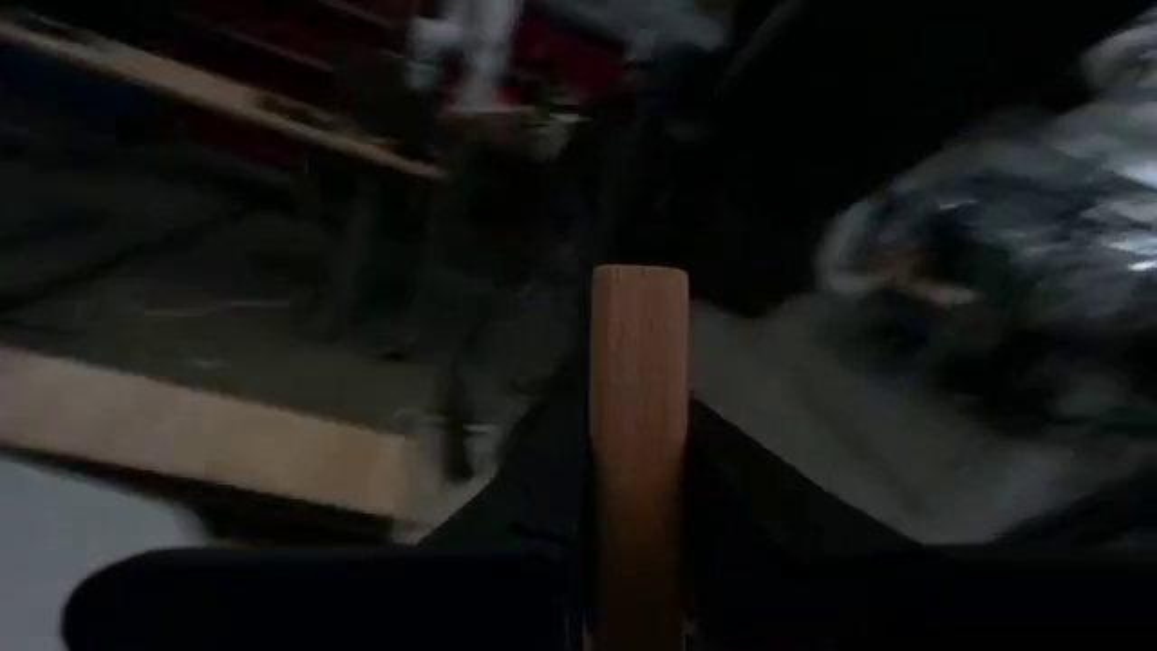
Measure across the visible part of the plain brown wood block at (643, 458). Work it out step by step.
Real span ≈ 1.3 cm
Opposite edges: (595, 457), (684, 459)
Apparent span = √((684 - 595)² + (459 - 457)²) = 89 px
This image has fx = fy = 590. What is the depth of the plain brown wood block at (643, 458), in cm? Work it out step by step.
Depth = focal length · real span / apparent span = 590 · 1.3 / 89 = 8.6 cm
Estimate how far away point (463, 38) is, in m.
1.98
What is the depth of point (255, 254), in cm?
262.9
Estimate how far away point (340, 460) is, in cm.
39.0
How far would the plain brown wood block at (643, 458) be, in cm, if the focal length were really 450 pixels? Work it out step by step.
Depth = focal length · real span / apparent span = 450 · 1.3 / 89 = 6.6 cm
